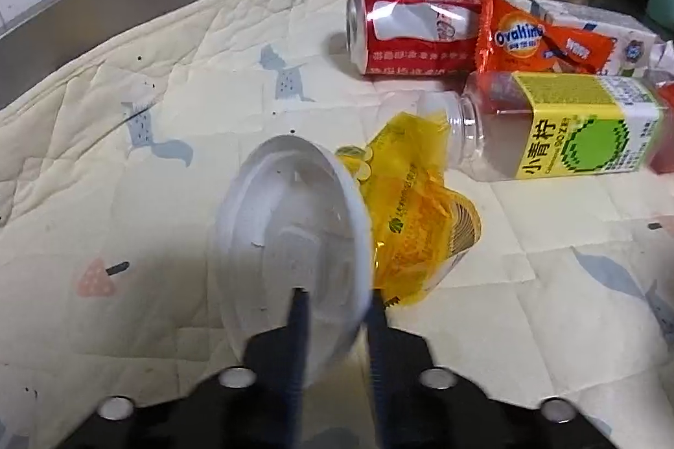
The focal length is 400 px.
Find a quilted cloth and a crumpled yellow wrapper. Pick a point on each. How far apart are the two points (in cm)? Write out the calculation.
Quilted cloth: pixel (75, 184), depth ≈ 22.0 cm
Crumpled yellow wrapper: pixel (418, 208), depth ≈ 15.7 cm
Gap in the image plane ≈ 20.3 cm
Depth gap = 22.0 − 15.7 = 6.3 cm
Distance = √(gap in the image plane² + depth gap²) = √(20.3² + 6.3²) = 21.3 cm
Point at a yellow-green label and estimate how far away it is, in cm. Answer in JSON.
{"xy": [561, 137], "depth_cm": 18.8}
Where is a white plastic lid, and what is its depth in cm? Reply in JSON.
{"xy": [293, 228], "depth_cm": 13.8}
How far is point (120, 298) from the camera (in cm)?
17.4
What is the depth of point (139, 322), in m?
0.166
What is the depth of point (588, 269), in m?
0.178
